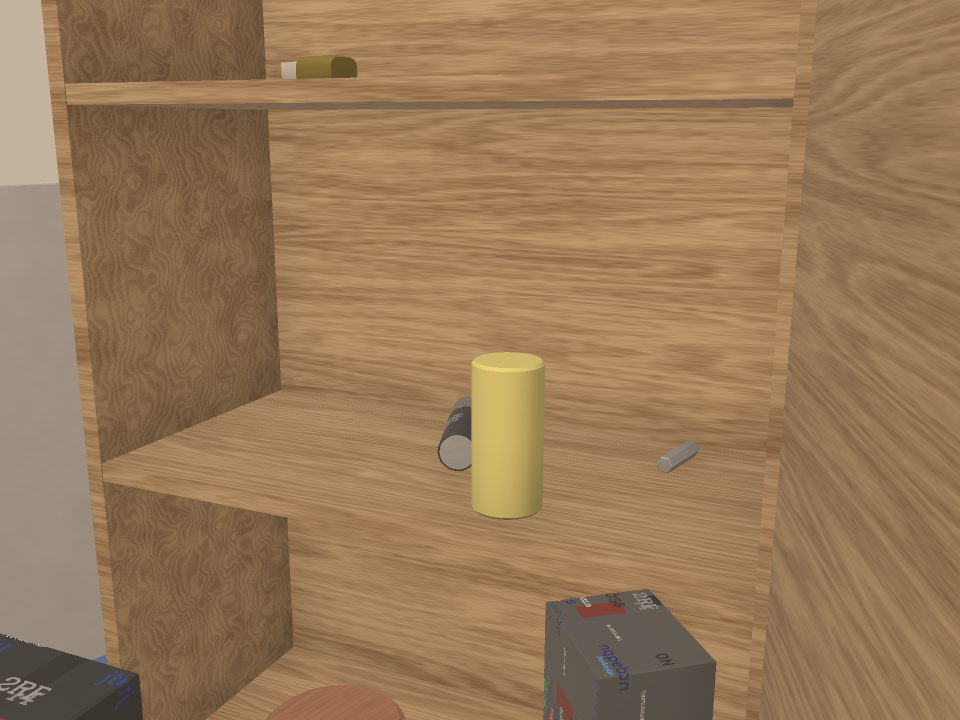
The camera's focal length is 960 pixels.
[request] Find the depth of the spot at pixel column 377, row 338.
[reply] About 61.7 centimetres
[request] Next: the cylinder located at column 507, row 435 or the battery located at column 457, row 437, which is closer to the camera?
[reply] The cylinder
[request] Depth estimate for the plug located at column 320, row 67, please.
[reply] About 48.6 centimetres
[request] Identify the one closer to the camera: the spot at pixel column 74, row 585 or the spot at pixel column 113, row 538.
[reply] The spot at pixel column 113, row 538
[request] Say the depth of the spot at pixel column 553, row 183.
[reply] About 54.6 centimetres
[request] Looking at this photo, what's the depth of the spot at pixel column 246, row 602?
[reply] About 64.5 centimetres
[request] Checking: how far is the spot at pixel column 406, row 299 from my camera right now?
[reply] About 60.2 centimetres
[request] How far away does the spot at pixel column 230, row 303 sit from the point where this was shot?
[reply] About 59.9 centimetres
